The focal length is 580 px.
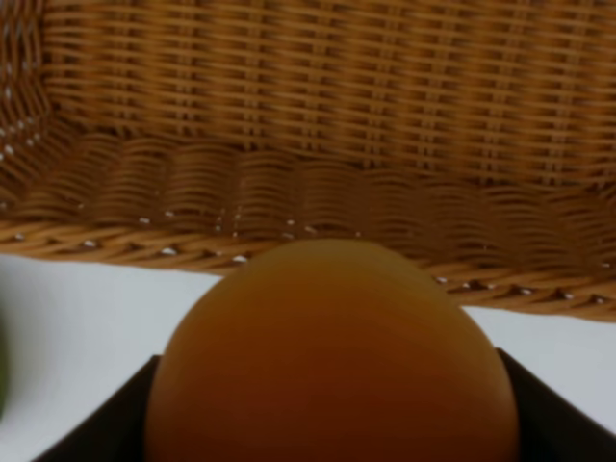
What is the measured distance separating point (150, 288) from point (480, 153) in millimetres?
153

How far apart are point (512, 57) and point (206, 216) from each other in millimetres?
132

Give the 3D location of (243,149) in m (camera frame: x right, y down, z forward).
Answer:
(-0.025, -0.034, 0.234)

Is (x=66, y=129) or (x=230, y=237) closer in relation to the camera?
(x=230, y=237)

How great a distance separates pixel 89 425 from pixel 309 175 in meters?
0.14

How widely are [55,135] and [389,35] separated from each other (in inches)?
5.23

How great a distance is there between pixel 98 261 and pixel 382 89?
0.12m

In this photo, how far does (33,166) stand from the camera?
20.7 cm

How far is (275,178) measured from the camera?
0.22 metres

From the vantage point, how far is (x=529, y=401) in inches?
4.30

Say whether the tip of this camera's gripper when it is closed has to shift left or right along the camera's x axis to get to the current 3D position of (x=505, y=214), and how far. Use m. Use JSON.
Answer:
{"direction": "right", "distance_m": 0.071}

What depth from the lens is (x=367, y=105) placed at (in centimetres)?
22.8

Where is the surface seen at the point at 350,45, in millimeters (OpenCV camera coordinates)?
(17, -72, 222)

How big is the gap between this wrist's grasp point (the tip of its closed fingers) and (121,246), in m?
0.10

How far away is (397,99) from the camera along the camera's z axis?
227 mm

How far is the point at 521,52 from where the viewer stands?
0.22 metres

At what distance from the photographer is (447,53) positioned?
8.80 inches

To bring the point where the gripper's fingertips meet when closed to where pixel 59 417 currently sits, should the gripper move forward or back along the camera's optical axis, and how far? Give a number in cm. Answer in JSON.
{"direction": "back", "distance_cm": 2.8}

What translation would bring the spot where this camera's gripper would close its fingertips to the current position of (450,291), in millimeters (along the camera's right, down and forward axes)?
(44, -12, 74)

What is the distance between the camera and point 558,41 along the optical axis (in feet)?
0.73

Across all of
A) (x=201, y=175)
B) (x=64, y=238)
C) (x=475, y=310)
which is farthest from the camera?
(x=475, y=310)

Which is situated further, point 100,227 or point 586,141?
point 586,141

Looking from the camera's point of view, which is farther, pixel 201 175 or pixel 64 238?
pixel 201 175

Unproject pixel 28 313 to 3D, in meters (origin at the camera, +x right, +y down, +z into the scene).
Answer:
(-0.123, 0.035, 0.261)

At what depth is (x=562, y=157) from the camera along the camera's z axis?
0.23 metres

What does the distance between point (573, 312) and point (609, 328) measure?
0.317 ft

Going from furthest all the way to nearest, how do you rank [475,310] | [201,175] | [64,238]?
[475,310] > [201,175] > [64,238]
